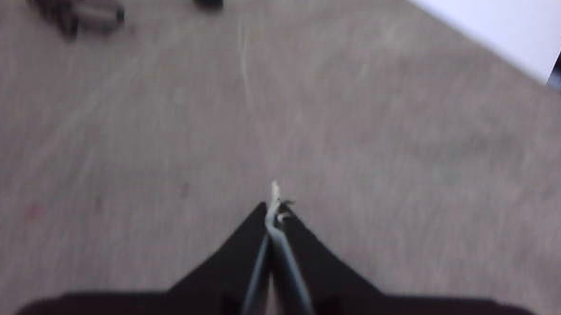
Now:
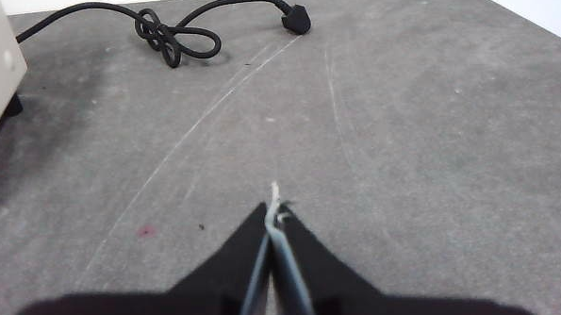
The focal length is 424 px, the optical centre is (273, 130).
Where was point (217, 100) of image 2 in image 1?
[120, 73]
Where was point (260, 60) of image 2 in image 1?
[169, 35]
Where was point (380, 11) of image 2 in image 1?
out of view
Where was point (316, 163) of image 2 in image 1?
[226, 139]
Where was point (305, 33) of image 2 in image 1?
[217, 11]
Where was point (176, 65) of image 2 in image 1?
[73, 35]
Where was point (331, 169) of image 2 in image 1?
[241, 145]
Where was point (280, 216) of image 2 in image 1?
on the gripper
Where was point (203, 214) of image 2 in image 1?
[100, 193]
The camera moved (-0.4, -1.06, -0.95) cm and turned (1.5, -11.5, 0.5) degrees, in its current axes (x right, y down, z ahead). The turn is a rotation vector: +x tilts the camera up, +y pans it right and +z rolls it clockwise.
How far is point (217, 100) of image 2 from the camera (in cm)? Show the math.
Same point in image 1: (120, 73)
Lens distortion: small
With the camera's turn undone = (120, 73) rotated by (-1.5, 11.5, -0.5) degrees = (211, 88)
Parallax in y = 88 - 100 = -12 px
Pixels from centre = 88 - 130 = -42 px
Depth = (focal length * move down - pixels from centre * move ahead) / parallax = (424 * (-1.06) - (-42) * (-0.95)) / (-12) = (-449.44 - 39.9) / (-12) = -489.34 / (-12) = 40.8 cm
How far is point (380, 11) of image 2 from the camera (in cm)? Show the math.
Same point in image 1: out of view, so can't triangulate
Estimated depth ≈ 60.0 cm
